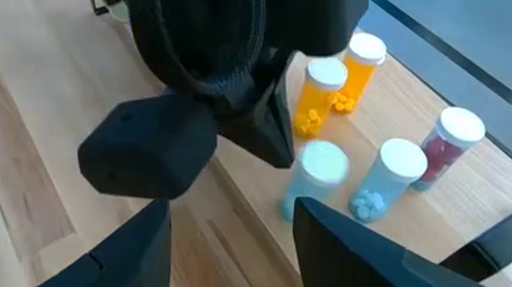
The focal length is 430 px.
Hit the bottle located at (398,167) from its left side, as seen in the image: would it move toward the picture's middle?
No

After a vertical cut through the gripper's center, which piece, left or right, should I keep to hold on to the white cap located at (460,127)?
Right

